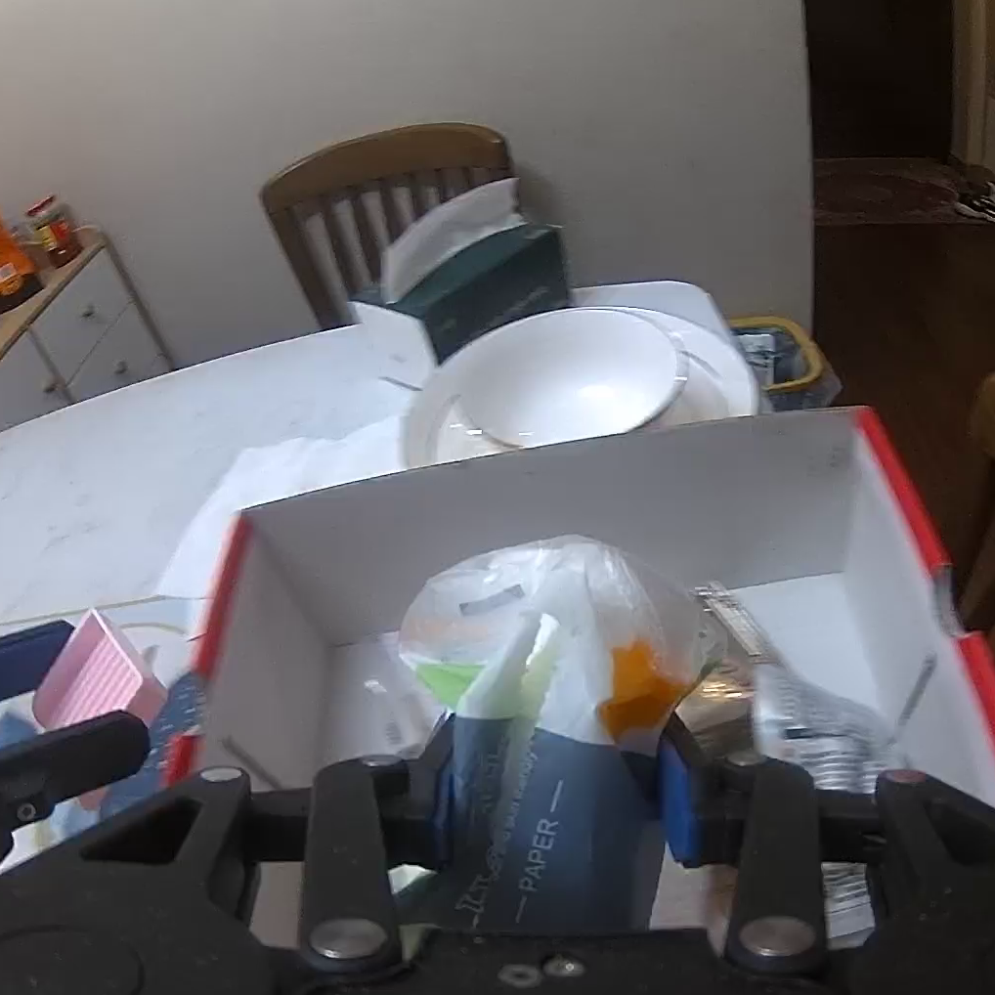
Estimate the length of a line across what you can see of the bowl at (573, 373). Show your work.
Physical span ≈ 11.6 cm
Edge pixels: (456, 392), (685, 355)
Apparent span = √((685 - 456)² + (392 - 355)²) = 232 px
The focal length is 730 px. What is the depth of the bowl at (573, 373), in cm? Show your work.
Depth = focal length × physical span / apparent span = 730 × 11.6 / 232 = 36.5 cm
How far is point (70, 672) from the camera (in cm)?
17.1
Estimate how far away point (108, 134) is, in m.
0.932
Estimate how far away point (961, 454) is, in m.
1.399
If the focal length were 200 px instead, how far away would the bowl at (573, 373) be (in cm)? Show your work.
Depth = focal length × physical span / apparent span = 200 × 11.6 / 232 = 10.0 cm
